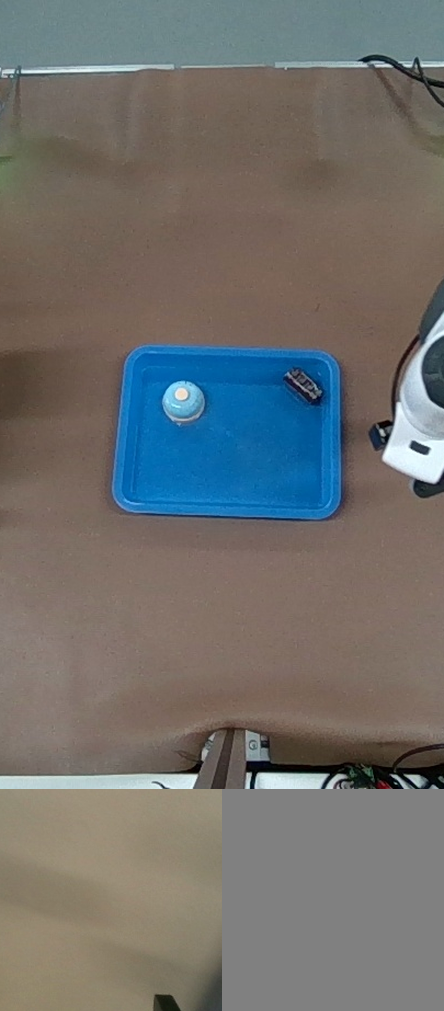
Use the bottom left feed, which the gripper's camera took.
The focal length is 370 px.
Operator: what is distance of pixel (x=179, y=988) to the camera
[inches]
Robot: 10.8
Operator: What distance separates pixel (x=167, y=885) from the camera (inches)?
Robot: 9.9
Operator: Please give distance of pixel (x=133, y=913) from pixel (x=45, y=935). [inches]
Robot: 2.7
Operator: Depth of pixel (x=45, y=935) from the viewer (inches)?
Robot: 10.8
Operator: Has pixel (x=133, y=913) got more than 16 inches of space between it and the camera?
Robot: No
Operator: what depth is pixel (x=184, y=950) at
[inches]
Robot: 10.5
